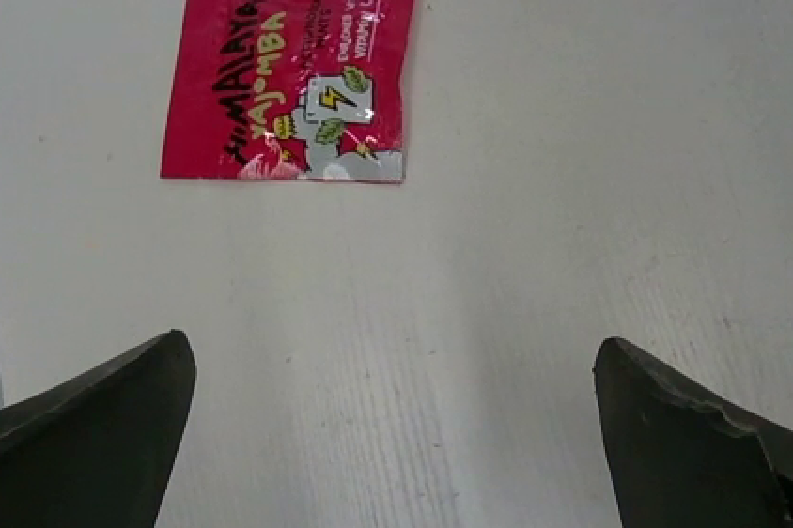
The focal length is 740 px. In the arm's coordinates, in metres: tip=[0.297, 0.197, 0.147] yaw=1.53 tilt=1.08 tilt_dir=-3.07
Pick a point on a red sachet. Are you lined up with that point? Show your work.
Red sachet: pixel (286, 83)
Going straight down, the gripper lands at: (472, 381)
Error right in the image ≈ -0.076 m
Error up in the image ≈ 0.122 m
Image right, in the arm's axes = (cos(yaw), sin(yaw)) = (cos(1.53), sin(1.53)) = (0.041, 0.999)
Image up, in the arm's axes = (-sin(yaw), cos(yaw)) = (-0.999, 0.041)
Move = error right × image right + error up × image up = -0.076 × (0.041, 0.999) + 0.122 × (-0.999, 0.041) = (-0.125, -0.071) m
New position = tip + move = (0.297, 0.197) + (-0.125, -0.071) = (0.172, 0.126) m
Distance to move = √((-0.125)² + (-0.071)²) = 0.144 m
Lined up (within 0.02 m)? 0.144 ≥ 0.02, so no
